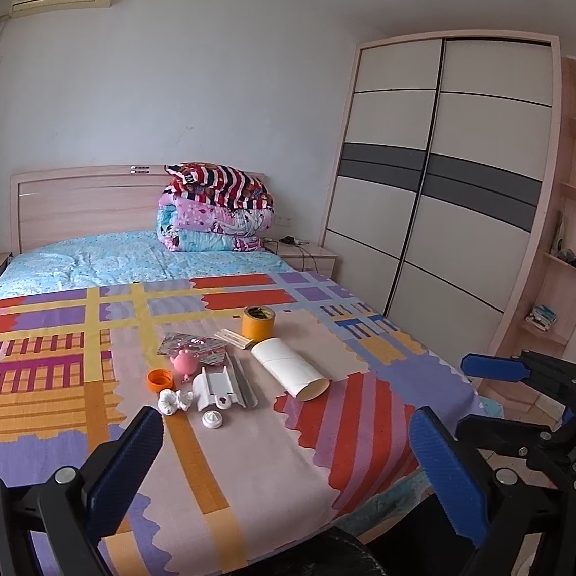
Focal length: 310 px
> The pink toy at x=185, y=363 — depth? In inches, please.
Roughly 14.3 in
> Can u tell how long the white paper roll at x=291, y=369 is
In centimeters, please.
Roughly 10.6 cm
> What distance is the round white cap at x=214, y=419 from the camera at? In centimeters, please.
Roughly 31.3 cm
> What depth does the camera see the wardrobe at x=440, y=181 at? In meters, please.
Roughly 1.664 m
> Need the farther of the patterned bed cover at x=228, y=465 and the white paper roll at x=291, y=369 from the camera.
The white paper roll
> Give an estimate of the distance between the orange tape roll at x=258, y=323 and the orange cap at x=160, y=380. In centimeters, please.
Roughly 16.5 cm
